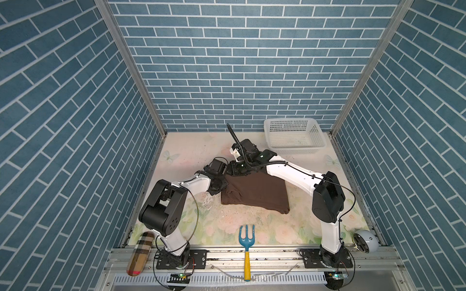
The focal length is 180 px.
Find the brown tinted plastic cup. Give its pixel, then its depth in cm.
(140, 255), 73.4 cm
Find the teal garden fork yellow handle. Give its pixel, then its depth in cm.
(247, 242), 79.8 cm
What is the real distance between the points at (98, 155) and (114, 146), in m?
0.097
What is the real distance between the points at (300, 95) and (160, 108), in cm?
86.2
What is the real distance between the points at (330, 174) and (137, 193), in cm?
95.9
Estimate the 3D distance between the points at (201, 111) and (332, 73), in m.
0.775
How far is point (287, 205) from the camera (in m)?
0.884
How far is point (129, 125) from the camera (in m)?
0.909
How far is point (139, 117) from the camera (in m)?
0.995
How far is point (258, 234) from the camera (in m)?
0.823
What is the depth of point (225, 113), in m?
1.150
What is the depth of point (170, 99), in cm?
107.3
